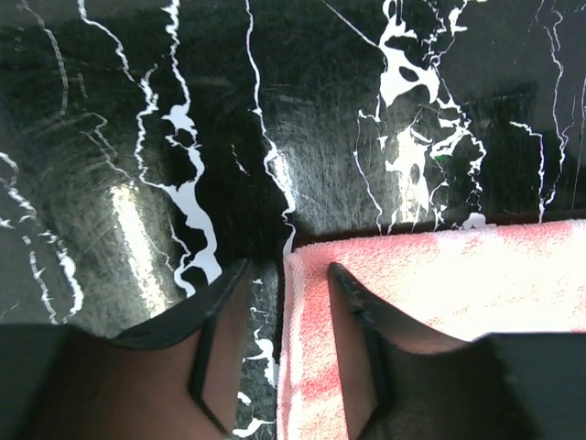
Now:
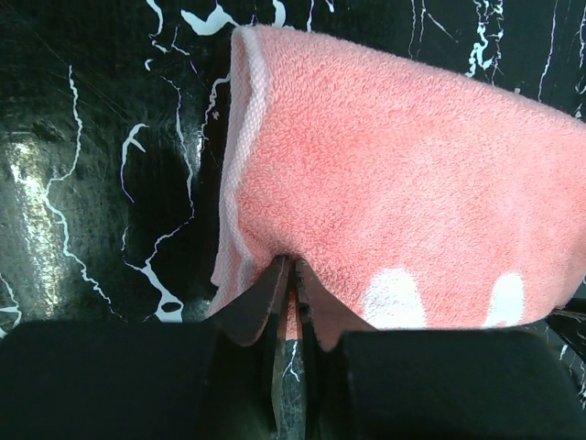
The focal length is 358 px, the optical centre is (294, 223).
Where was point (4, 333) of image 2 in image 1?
on the gripper
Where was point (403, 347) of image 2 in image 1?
on the gripper
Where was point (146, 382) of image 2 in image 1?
on the gripper
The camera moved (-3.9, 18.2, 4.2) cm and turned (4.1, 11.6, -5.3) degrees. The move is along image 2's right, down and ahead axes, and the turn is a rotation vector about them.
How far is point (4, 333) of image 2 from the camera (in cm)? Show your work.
Same point in image 1: it moves with the camera, so can't triangulate
Estimated depth ~ 3.3 cm
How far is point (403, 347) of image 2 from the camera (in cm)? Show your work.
Same point in image 1: it moves with the camera, so can't triangulate
Estimated depth ~ 3.4 cm
